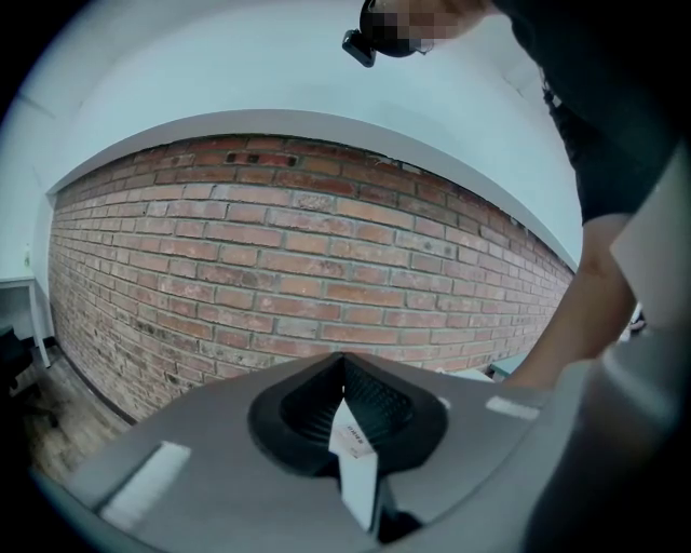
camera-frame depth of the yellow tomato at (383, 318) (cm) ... no yellow tomato in this image
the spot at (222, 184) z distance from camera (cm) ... 36.1
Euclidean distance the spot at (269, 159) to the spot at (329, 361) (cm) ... 51.7
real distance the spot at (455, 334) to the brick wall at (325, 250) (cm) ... 52.9
